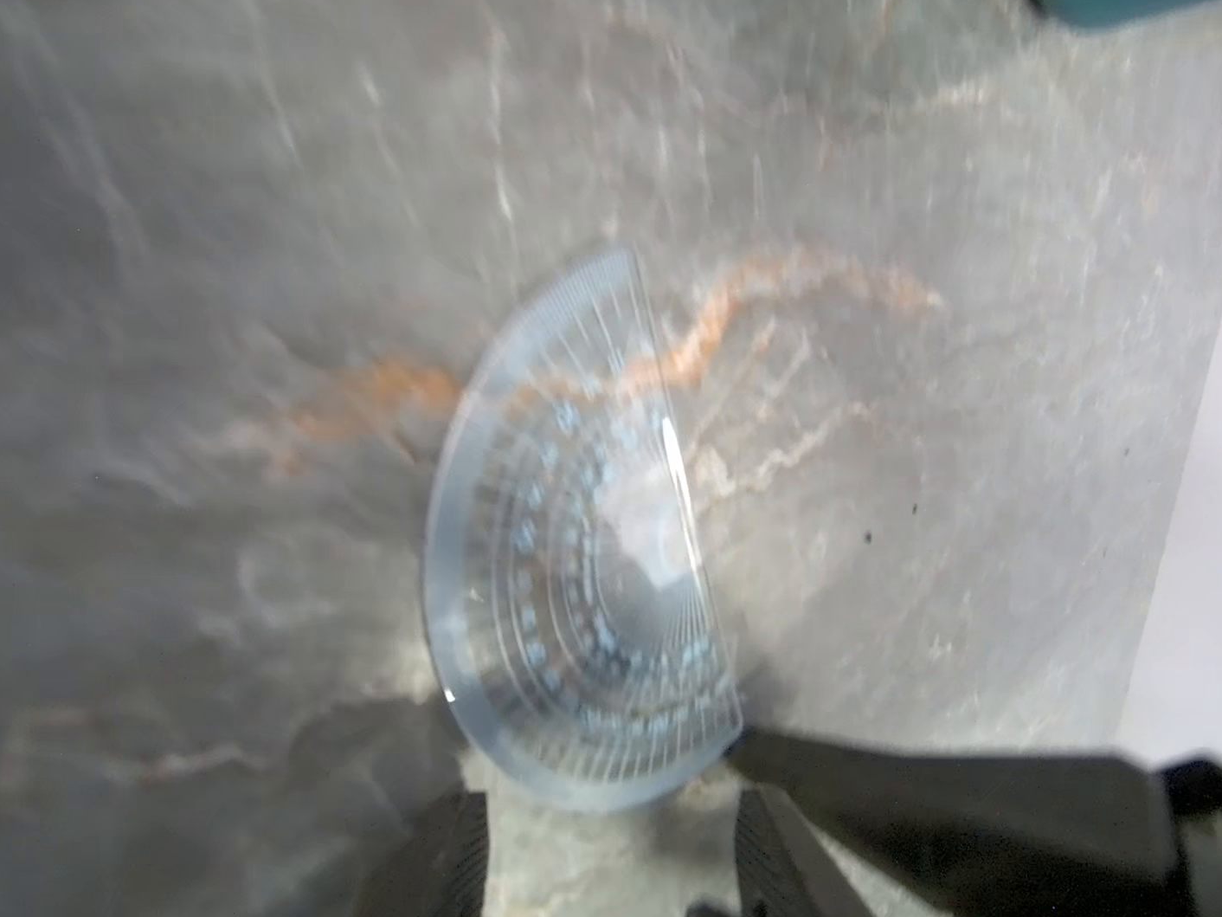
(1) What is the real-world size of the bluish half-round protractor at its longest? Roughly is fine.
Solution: Approx. 0.09 m.
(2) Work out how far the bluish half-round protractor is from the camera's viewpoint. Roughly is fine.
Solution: Approx. 0.11 m.
